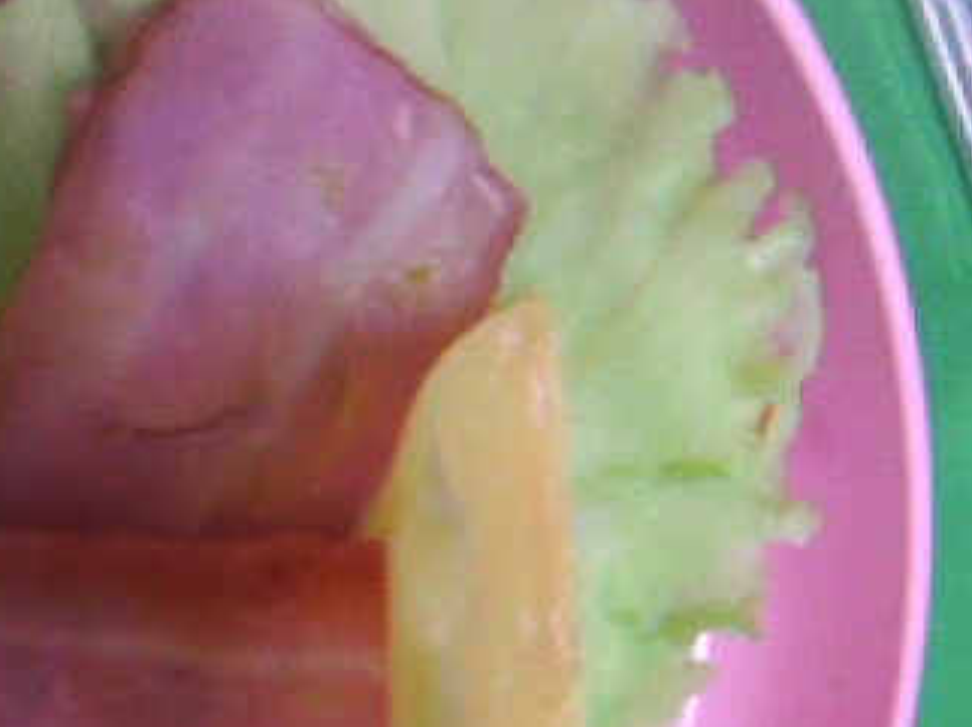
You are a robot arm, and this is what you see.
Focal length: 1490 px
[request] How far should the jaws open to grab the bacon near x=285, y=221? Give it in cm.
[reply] 4.0 cm
